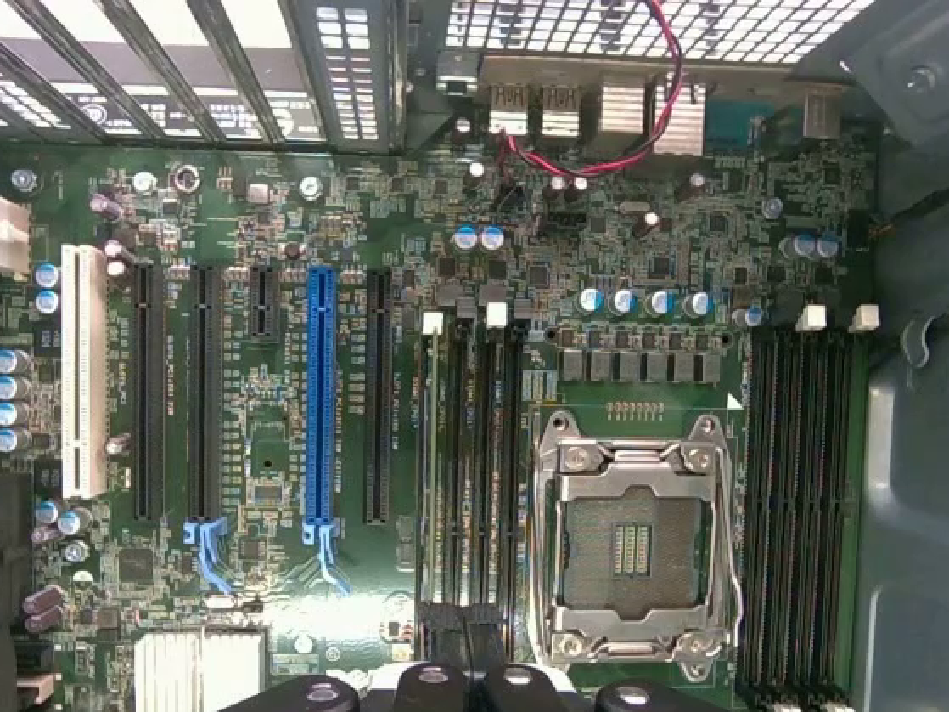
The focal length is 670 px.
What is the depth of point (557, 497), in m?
0.243
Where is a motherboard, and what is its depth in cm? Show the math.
Pixel: (338, 398)
Endpoints: (4, 460), (861, 435)
Span in the image = sqrt((861 - 4)**2 + (460 - 435)**2) = 857 px
True span ~ 31.8 cm
Distance = focal length * true span / span in the image = 670 * 31.8 / 857 = 24.9 cm
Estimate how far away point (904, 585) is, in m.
0.237
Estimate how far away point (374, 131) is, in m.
0.220
